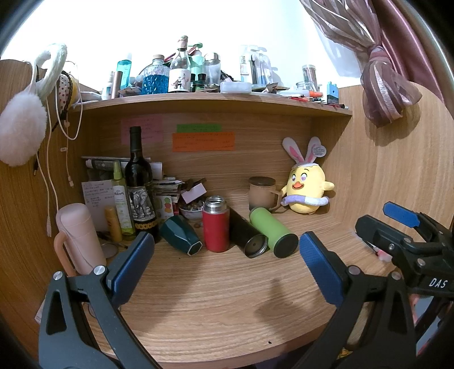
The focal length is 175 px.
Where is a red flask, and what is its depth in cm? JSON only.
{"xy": [215, 224], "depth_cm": 36.9}
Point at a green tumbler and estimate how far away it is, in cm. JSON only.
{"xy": [272, 231], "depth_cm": 38.5}
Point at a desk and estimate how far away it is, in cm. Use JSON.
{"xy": [215, 298], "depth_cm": 26.1}
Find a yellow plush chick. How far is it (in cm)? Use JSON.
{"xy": [306, 190], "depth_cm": 52.8}
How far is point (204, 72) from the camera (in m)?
0.406
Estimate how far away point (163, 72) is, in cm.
31.8
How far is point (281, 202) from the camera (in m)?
0.599
